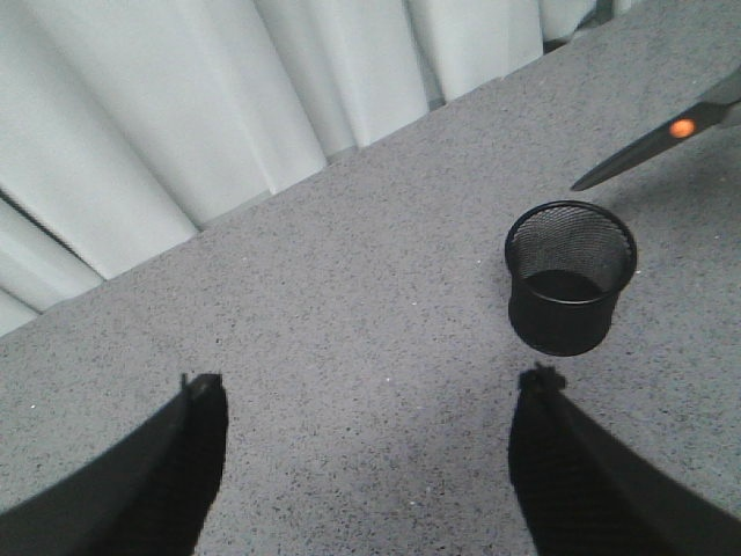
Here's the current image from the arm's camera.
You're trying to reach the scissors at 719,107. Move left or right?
right
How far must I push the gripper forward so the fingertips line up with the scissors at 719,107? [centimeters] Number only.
22.3
